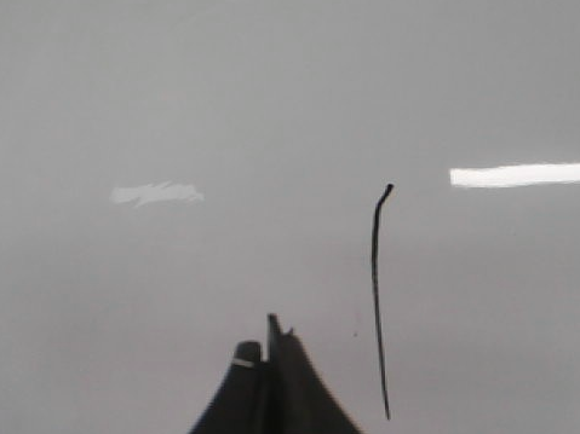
Of the spot at pixel (455, 306) and the spot at pixel (130, 395), the lower depth value goes to the spot at pixel (455, 306).
The spot at pixel (455, 306) lies at a distance from the spot at pixel (26, 80) of about 37.1cm.
From the lens, the spot at pixel (288, 294) is about 40.4cm away.
The spot at pixel (532, 53) is at a depth of 35.5cm.
Along the camera's viewing axis, the spot at pixel (162, 151) is 43.4cm out.
